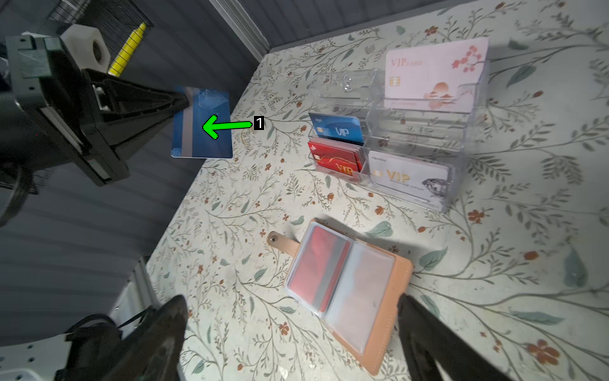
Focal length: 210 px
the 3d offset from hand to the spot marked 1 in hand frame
Left 85 millimetres, up 40 millimetres and forward 155 millimetres.

